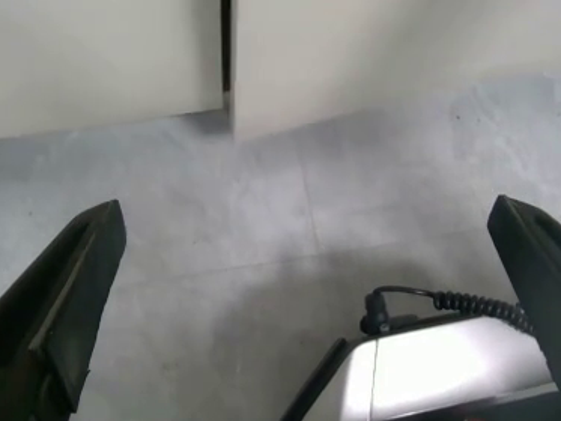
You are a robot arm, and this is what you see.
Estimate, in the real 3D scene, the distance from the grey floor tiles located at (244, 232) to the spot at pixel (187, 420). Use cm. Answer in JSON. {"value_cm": 30.1}
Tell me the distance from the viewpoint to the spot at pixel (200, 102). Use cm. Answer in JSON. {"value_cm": 69.1}
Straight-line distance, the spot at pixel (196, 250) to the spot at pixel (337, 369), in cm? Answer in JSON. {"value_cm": 33.7}
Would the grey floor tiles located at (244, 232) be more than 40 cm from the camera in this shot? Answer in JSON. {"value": true}
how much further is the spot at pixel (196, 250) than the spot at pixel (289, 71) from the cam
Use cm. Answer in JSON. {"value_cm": 15.8}
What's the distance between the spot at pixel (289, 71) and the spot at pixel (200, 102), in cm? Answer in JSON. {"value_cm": 14.1}
